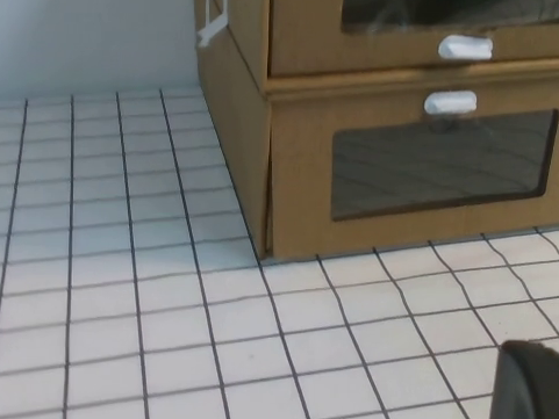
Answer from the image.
(1) what depth is pixel (x=152, y=175) at
Measure in cm. Reply in plain English.
Solution: The camera is 65.1 centimeters from pixel (x=152, y=175).
(2) What's the distance from my viewpoint to pixel (x=336, y=407) in cm? Reply in plain English.
Solution: It's roughly 43.2 centimeters from the lens.
(3) I wonder if pixel (x=241, y=74) is further away from the camera than pixel (x=329, y=24). (Y/N)
Solution: Y
(4) Not the pixel distance, the real one: how far is pixel (x=152, y=175) from pixel (x=241, y=74) in cm? Reply in plain English.
Solution: roughly 15.8 centimeters
(5) In this picture, how far from the camera is pixel (x=216, y=308) in cm? Reply in plain English.
Solution: Its depth is about 50.5 centimeters.
